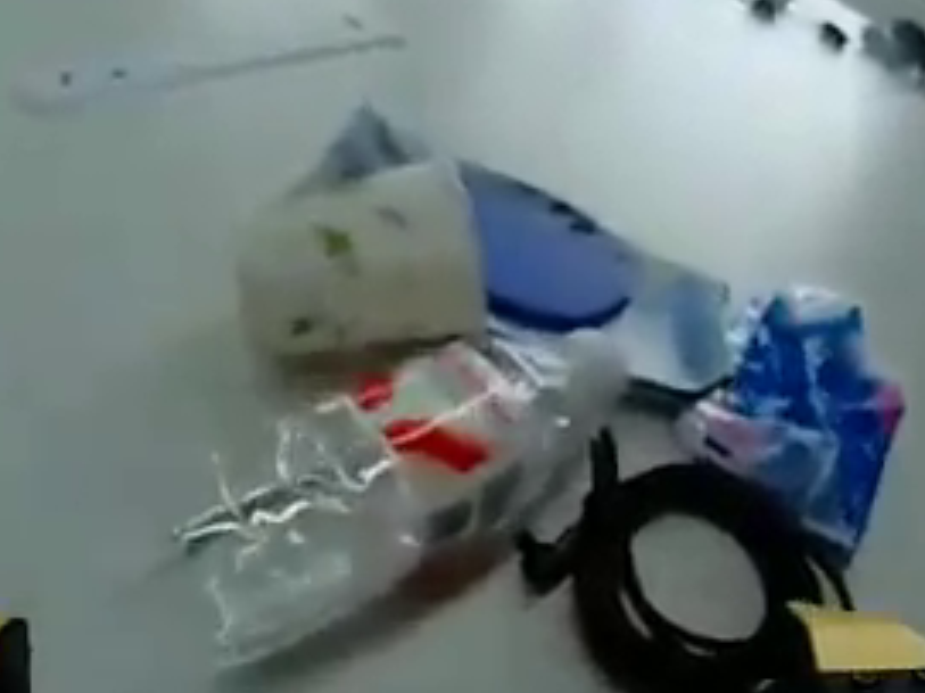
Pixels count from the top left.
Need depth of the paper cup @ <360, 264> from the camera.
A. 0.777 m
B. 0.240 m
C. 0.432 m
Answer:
B
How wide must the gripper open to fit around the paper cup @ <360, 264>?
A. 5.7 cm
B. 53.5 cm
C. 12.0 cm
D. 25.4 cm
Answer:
A
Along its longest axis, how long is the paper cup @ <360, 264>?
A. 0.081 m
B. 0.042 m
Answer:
A
